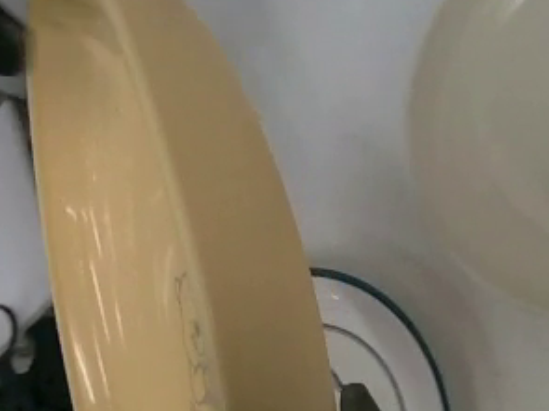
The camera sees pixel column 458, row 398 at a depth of 32.3 cm.
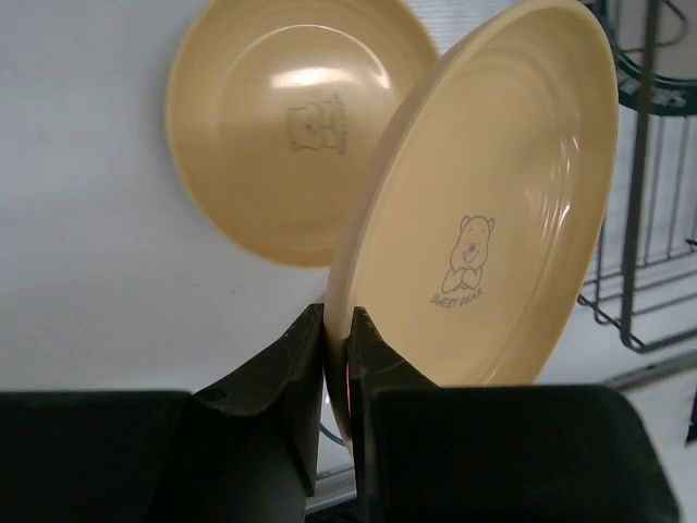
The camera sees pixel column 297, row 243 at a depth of 31.8 cm.
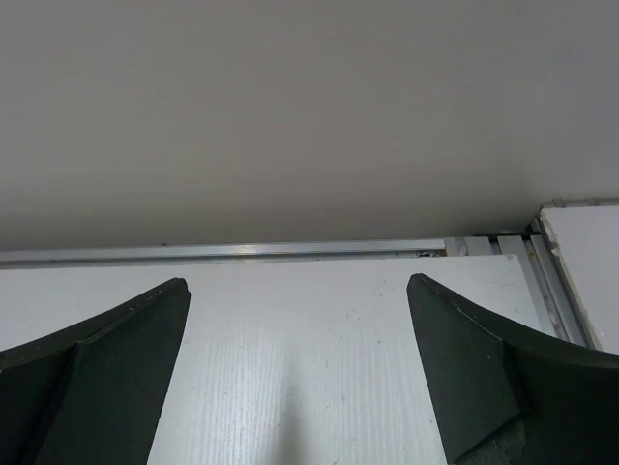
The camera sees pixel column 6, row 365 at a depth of 6.8 cm.
